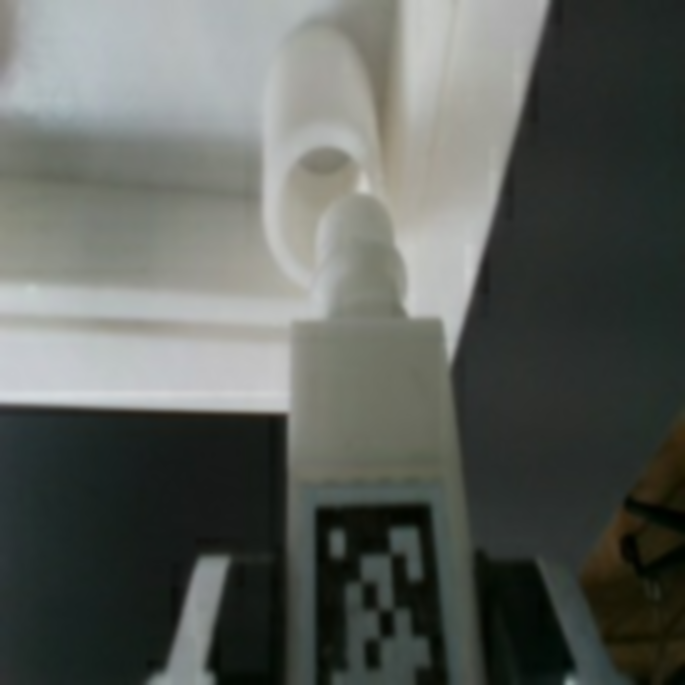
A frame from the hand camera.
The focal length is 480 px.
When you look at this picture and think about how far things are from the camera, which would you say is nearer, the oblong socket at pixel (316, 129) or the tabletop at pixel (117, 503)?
The oblong socket
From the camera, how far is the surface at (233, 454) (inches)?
About 8.5 inches
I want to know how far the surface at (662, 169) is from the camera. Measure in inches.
About 6.6 inches
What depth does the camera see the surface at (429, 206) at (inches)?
About 5.1 inches
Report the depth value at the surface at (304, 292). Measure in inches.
About 5.5 inches
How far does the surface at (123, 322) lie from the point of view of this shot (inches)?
About 5.2 inches
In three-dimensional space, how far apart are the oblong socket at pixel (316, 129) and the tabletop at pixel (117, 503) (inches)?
About 6.5 inches
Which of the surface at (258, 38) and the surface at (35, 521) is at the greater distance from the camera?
The surface at (35, 521)
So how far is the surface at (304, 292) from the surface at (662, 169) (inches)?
About 5.0 inches
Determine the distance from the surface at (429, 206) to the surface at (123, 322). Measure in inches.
About 3.4 inches
